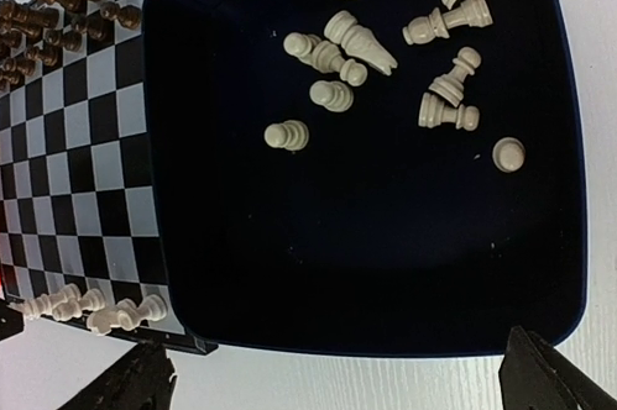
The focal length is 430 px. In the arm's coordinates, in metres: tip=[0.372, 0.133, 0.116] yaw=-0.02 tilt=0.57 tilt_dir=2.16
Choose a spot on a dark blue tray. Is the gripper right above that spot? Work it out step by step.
Dark blue tray: pixel (378, 241)
Spot straight below the gripper: (417, 252)
Gap right in the picture ≈ -0.019 m
Gap up in the picture ≈ 0.005 m
Picture right, in the arm's axes = (cos(yaw), sin(yaw)) = (cos(-0.02), sin(-0.02)) = (1.000, -0.020)
Picture up, in the arm's axes = (-sin(yaw), cos(yaw)) = (0.020, 1.000)
Move = gap right * picture right + gap up * picture up = -0.019 * (1.000, -0.020) + 0.005 * (0.020, 1.000) = (-0.019, 0.005) m
Target = tip + move = (0.372, 0.133) + (-0.019, 0.005) = (0.353, 0.138) m
Length of the move = sqrt((-0.019)^2 + 0.005^2) = 0.01965 m
Lined up (within 0.02 m)? 0.01965 < 0.02, so yes
